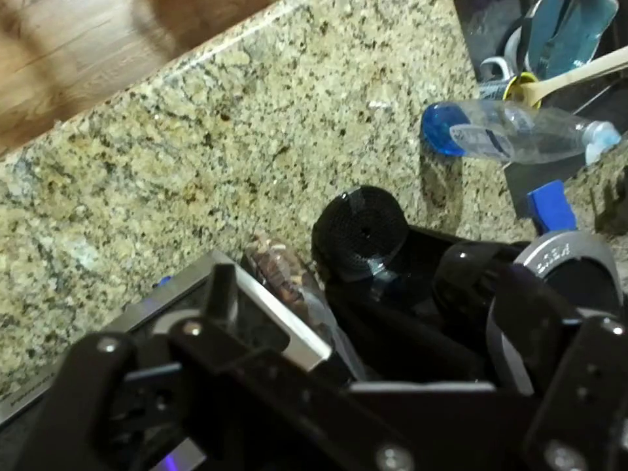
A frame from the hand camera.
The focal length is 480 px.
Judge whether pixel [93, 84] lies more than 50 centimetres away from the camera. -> Yes.
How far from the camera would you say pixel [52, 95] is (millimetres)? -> 1048 millimetres.
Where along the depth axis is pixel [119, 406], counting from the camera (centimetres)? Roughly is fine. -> Depth: 9 centimetres.
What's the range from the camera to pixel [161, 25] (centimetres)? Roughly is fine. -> Roughly 112 centimetres.
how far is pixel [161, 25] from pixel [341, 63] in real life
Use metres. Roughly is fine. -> It comes to 0.73 metres.
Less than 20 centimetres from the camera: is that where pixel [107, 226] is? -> No.
